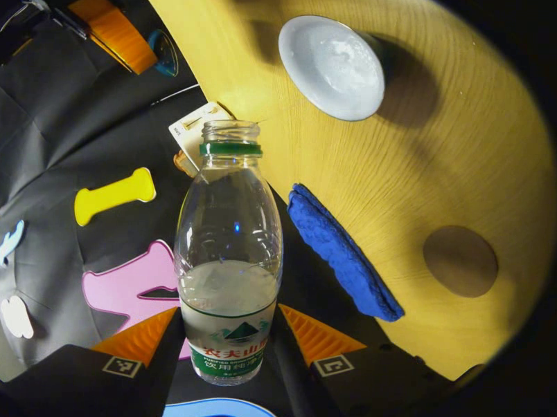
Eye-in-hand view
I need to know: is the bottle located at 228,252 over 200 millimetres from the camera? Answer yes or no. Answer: No
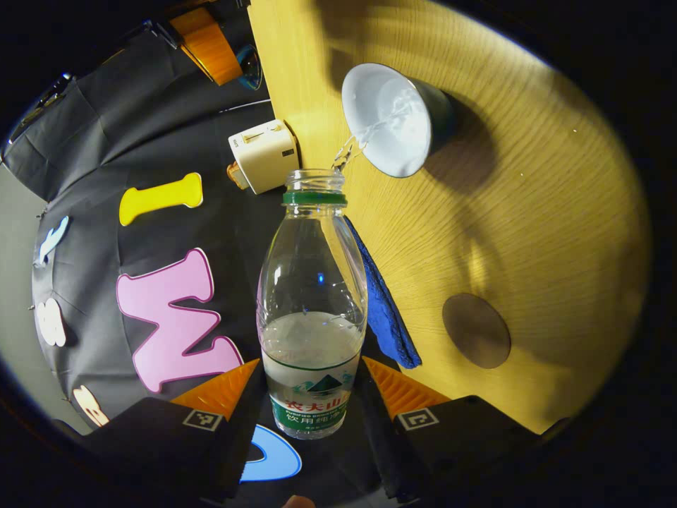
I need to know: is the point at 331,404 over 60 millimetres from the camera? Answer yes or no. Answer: Yes
